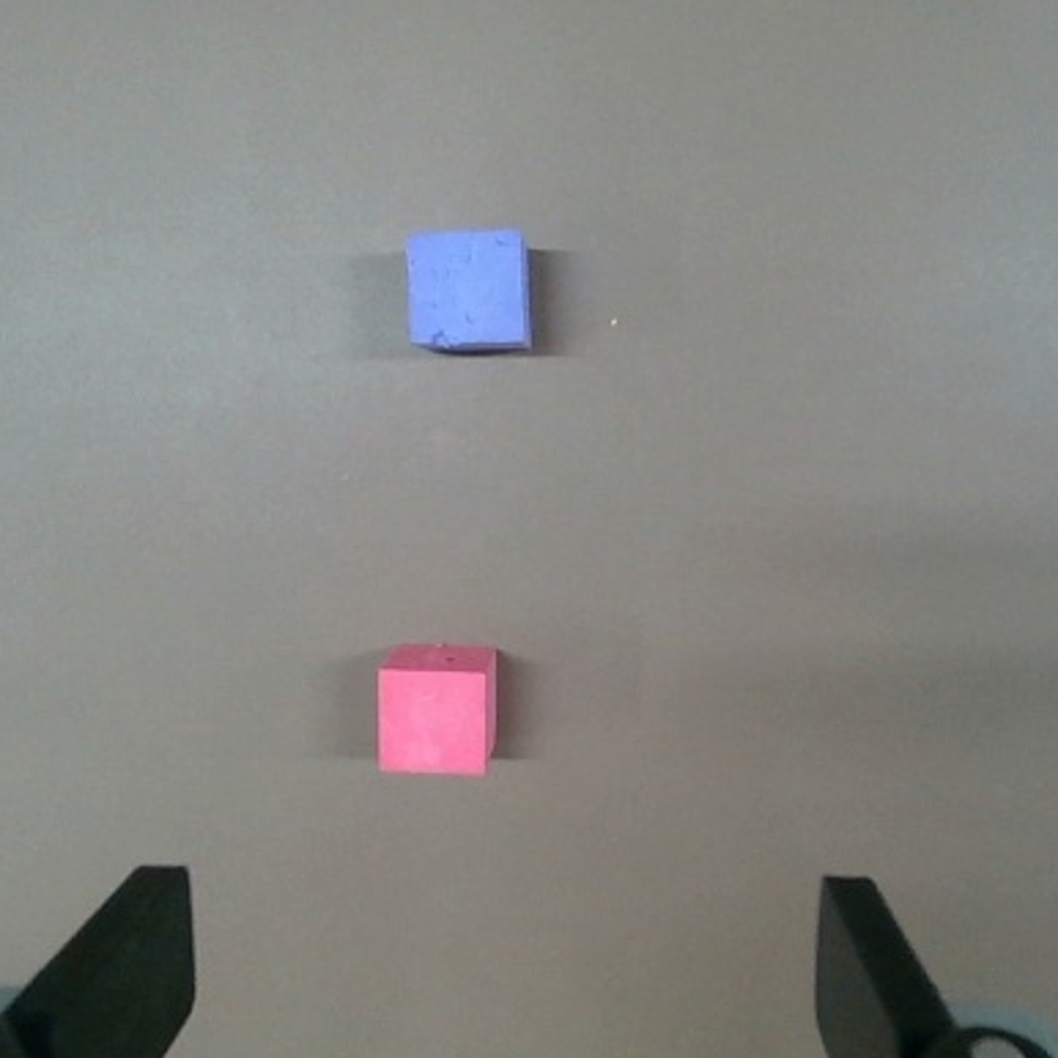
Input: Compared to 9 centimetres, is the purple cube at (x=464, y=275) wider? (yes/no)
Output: no
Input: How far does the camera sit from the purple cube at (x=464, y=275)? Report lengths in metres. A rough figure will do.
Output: 0.56 metres
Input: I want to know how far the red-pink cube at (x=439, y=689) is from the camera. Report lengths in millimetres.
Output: 589 millimetres
